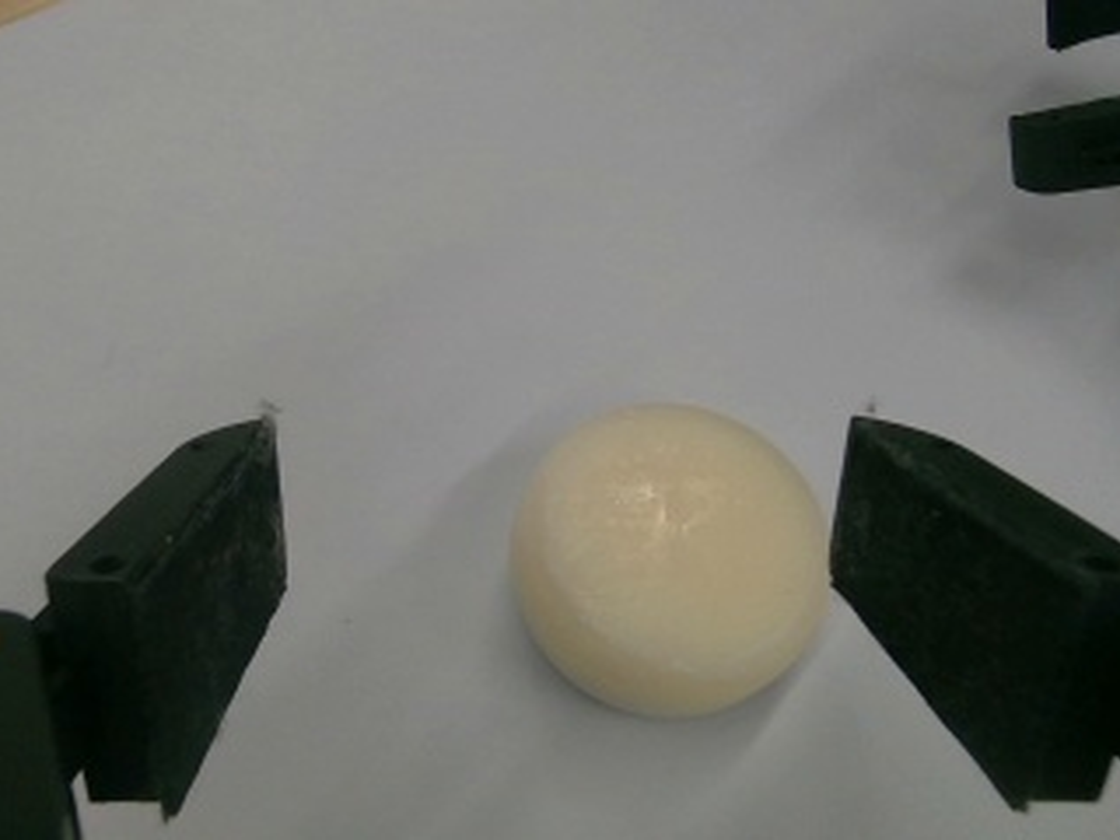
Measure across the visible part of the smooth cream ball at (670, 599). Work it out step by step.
Physical span ~ 6.6 cm
Endpoints: (670, 407), (670, 715)
Span in the image = 715 - 407 = 308 px
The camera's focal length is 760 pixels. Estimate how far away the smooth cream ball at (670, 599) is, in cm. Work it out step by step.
Depth = focal length * physical span / span in the image = 760 * 6.6 / 308 = 16.3 cm
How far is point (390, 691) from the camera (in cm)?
17.1
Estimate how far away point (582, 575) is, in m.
0.152
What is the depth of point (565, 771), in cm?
16.1
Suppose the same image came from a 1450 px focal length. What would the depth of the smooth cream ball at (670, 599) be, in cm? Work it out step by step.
Depth = focal length * physical span / span in the image = 1450 * 6.6 / 308 = 31.1 cm
